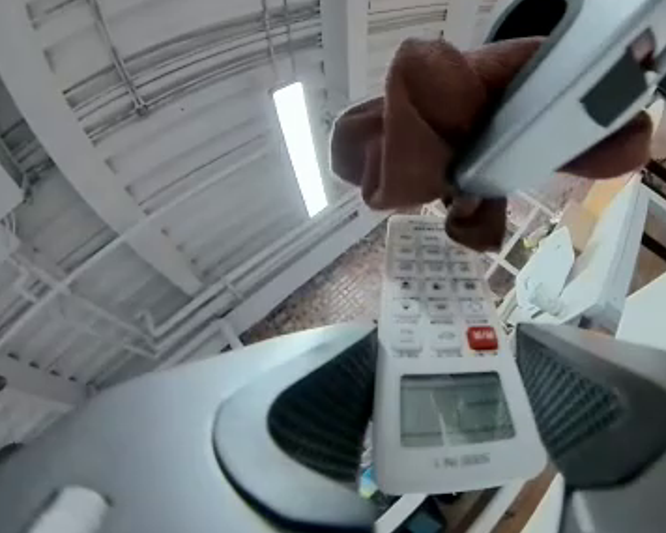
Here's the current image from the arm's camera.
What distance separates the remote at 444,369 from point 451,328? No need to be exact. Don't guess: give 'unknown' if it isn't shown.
16 mm

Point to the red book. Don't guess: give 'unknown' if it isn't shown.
unknown

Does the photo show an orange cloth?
no

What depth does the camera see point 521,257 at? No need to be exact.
2556 mm

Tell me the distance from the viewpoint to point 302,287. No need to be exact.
3093 mm

